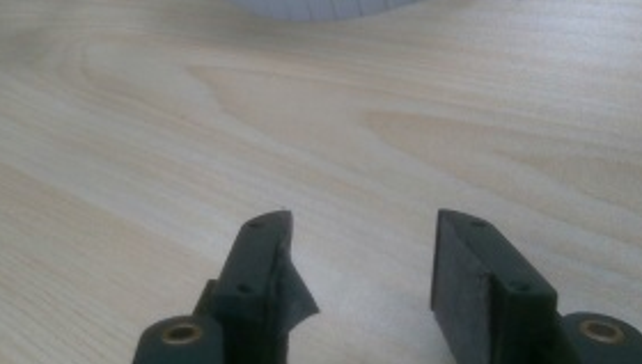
Which of these two is further from the camera: point column 521, row 351, point column 432, row 17?
Point column 432, row 17.
What's the length of the vector from point column 521, row 351 to point column 432, row 17?
~14.0 cm.
what is distance of point column 12, row 326 to the camera
~15.5 cm.
Need depth of point column 445, row 131 from the camera.
~15.1 cm.
Which is further off, point column 640, row 310 or point column 345, row 97?
Point column 345, row 97.
How much is the distance from point column 640, row 310 to point column 345, row 97?
~10.6 cm.
Does point column 129, row 273 sit beyond the 9 cm mark from the camera?
Yep.
